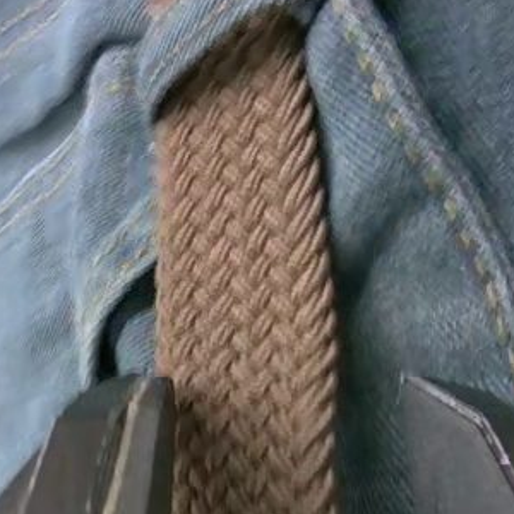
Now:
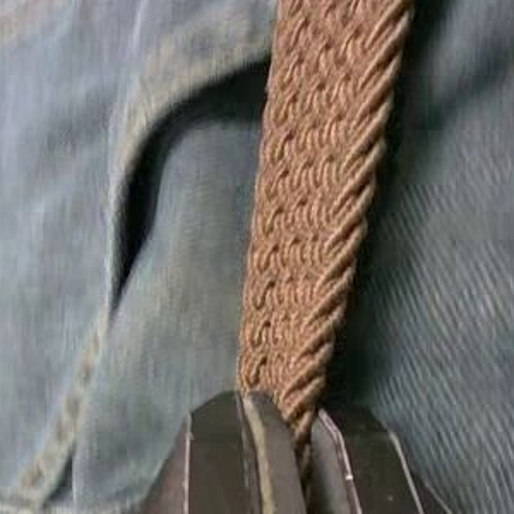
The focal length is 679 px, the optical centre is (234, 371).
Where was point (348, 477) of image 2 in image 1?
on the gripper
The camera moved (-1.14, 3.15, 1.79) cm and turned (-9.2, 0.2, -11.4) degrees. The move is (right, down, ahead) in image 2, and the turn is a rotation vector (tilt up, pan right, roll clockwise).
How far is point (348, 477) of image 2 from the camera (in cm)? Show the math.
Match in image 1: it moves with the camera, so can't triangulate
Estimated depth ≈ 6.8 cm
